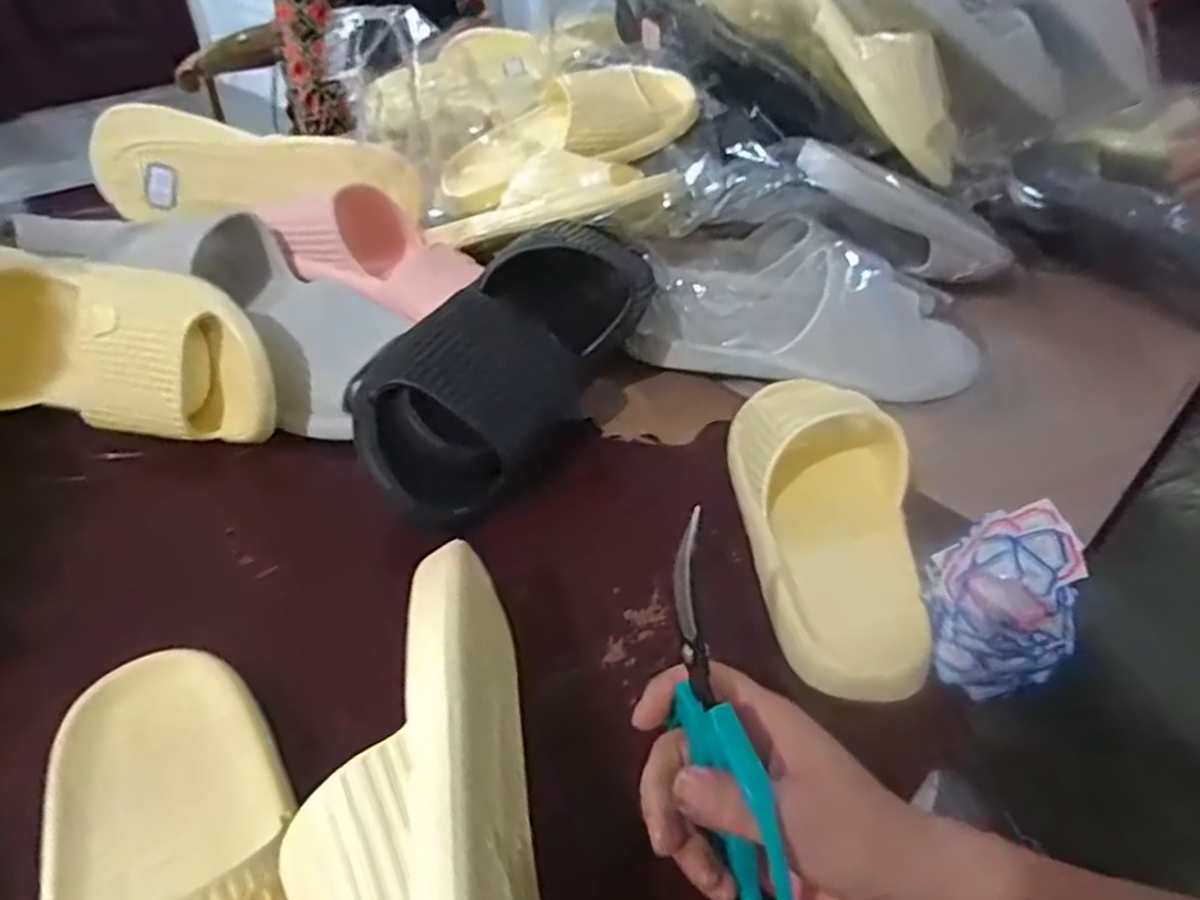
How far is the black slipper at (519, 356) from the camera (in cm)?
51.0
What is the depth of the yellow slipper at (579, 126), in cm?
69.4
